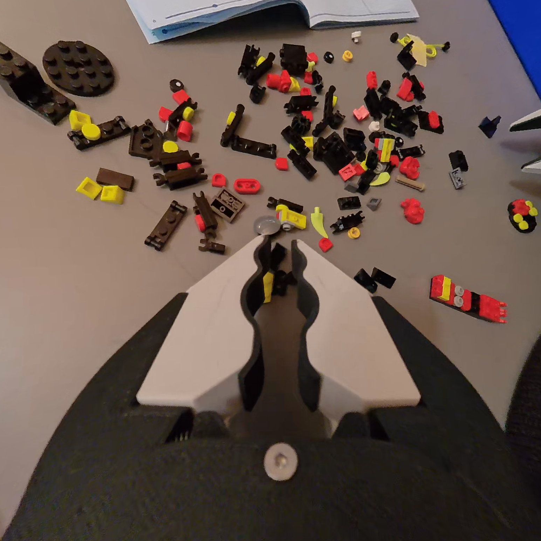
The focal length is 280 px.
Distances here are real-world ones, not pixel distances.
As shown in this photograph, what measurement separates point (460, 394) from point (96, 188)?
0.171 metres

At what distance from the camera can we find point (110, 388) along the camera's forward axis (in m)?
0.068

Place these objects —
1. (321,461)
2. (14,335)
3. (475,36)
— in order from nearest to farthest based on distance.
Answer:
(321,461) < (14,335) < (475,36)

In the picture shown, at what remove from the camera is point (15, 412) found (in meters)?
0.122

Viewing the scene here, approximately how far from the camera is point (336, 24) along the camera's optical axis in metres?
0.232

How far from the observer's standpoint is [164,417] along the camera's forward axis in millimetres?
62

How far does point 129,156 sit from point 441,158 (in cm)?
24.0

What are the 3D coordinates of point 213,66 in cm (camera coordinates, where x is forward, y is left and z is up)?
(18.9, 3.7, 13.5)

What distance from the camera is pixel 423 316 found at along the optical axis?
19.3 centimetres

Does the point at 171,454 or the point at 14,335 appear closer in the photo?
the point at 171,454

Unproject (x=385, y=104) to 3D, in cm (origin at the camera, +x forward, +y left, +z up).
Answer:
(22.4, -9.4, 13.4)

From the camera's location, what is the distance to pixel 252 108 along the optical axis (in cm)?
19.1

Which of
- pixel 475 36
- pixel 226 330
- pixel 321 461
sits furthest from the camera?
pixel 475 36

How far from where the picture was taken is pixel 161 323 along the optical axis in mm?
87

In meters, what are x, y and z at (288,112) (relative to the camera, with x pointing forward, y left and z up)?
(0.195, -0.013, 0.109)

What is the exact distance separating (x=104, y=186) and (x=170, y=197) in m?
0.031

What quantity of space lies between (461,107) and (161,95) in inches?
10.61

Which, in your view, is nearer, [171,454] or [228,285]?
[171,454]

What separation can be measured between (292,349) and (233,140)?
132 mm

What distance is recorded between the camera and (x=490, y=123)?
0.257 meters

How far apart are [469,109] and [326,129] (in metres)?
0.172

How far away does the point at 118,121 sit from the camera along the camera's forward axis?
158mm
